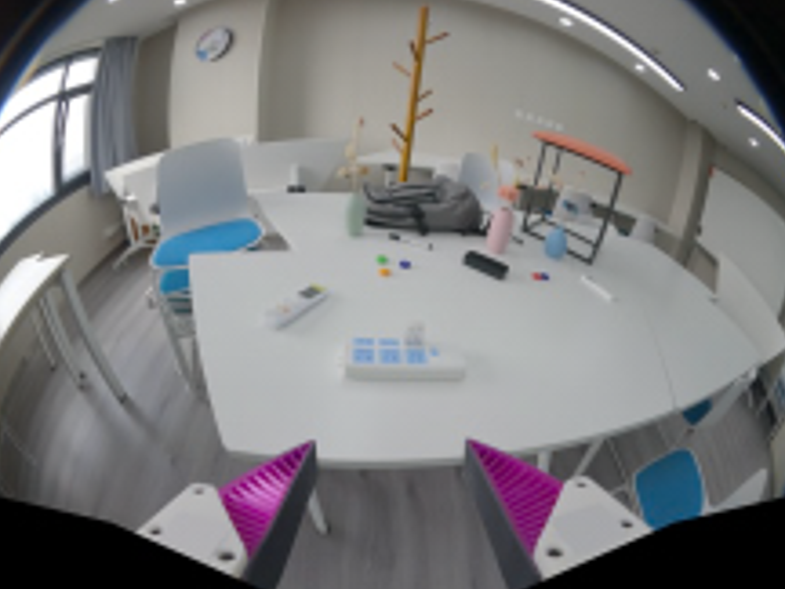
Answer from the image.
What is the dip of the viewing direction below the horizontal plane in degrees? 33 degrees
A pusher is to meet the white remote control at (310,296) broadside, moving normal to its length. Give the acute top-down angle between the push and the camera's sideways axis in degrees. 27 degrees
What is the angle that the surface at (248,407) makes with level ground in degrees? 0 degrees
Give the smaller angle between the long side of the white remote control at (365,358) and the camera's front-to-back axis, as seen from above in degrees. 84 degrees
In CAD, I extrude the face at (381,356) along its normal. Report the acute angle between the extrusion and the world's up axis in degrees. 1 degree
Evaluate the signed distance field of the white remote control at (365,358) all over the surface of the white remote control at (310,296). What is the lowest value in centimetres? 15.1 cm
